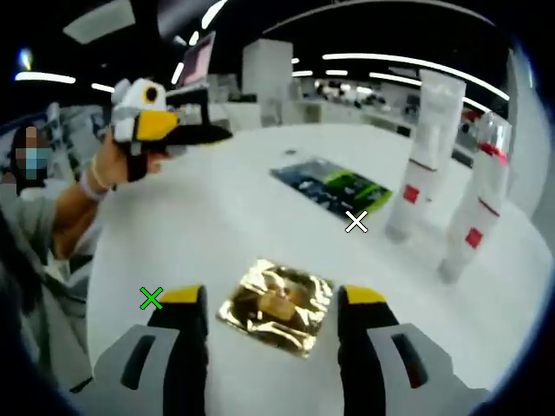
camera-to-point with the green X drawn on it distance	11 cm.
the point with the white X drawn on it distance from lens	19 cm.
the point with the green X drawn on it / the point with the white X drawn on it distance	21 cm.
